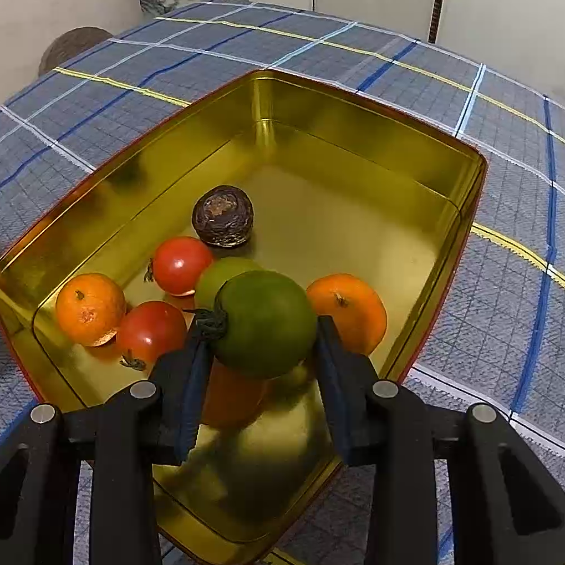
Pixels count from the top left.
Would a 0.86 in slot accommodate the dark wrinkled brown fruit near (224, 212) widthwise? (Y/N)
N
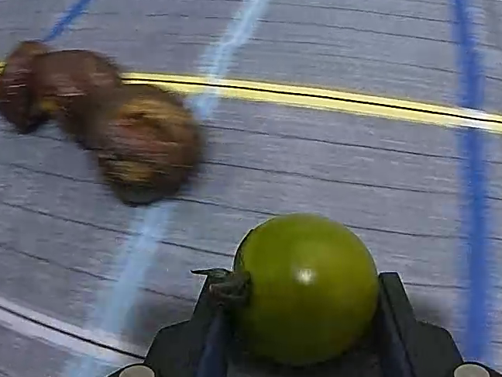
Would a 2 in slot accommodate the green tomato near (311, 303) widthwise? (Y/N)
Y
